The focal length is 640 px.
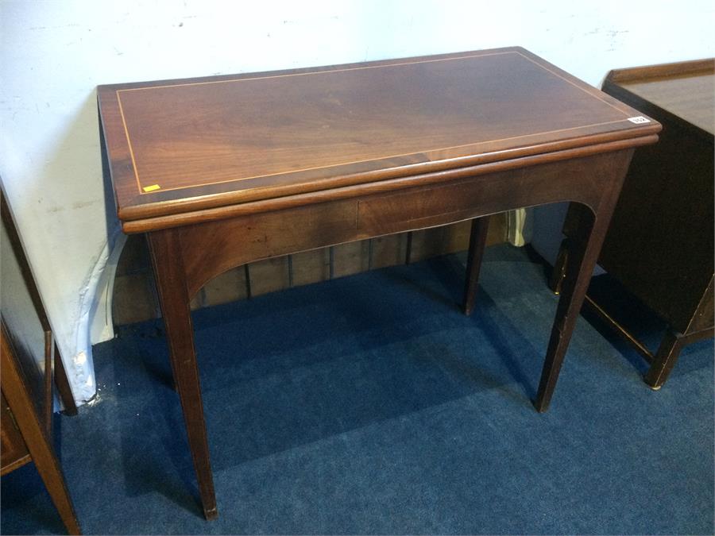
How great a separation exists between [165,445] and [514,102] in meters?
1.09

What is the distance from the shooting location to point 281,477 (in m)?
1.44

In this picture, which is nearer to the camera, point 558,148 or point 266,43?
point 558,148

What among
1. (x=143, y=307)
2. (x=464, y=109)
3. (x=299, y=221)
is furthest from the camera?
(x=143, y=307)

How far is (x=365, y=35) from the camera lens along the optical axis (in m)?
1.48

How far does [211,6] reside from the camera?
1312 mm

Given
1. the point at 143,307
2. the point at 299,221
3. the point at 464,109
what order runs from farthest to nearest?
the point at 143,307, the point at 464,109, the point at 299,221

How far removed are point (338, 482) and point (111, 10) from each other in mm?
1092

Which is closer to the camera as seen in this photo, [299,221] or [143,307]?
[299,221]

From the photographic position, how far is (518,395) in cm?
166

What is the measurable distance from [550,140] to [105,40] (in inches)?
34.8

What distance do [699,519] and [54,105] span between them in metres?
1.62

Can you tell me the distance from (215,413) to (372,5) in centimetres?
104

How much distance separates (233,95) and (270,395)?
755 millimetres

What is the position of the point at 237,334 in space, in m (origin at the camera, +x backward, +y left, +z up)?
(-1.79, 0.34, -0.19)

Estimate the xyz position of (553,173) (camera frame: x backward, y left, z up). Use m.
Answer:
(-1.17, -0.36, 0.17)

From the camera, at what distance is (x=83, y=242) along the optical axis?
4.84 ft

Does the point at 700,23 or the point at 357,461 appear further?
the point at 700,23

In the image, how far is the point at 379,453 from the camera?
150 cm

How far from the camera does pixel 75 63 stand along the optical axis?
1.26 meters

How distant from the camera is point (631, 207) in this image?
168 centimetres

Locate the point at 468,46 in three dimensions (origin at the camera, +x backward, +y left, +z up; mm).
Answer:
(-1593, -277, 554)

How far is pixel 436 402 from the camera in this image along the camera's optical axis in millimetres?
1627
